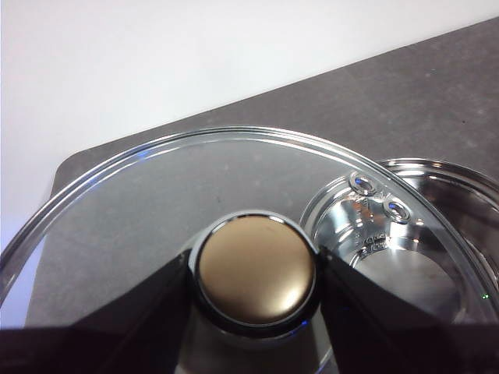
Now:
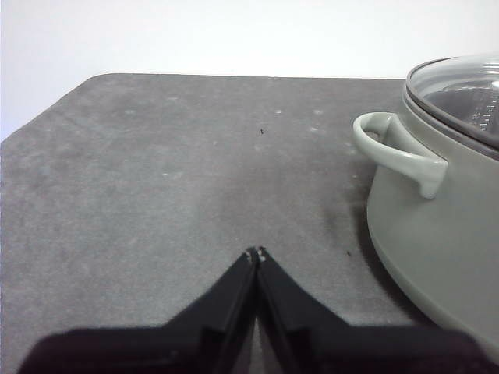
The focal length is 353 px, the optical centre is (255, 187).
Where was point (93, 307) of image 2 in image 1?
out of view
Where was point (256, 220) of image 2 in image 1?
hidden
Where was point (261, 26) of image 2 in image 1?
[192, 84]
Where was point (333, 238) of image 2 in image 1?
hidden
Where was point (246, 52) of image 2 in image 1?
[187, 106]
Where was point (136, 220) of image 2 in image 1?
hidden
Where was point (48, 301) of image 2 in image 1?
out of view
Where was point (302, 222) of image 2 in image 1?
hidden
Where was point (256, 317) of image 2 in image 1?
on the gripper
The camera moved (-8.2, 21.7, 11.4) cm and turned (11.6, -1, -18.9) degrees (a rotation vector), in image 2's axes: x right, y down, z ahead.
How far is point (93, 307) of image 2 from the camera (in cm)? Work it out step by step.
Same point in image 1: out of view, so can't triangulate
Estimated depth: about 25.3 cm
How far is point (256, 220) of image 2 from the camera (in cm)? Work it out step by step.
Same point in image 1: hidden, so can't triangulate
Estimated depth: about 33.7 cm
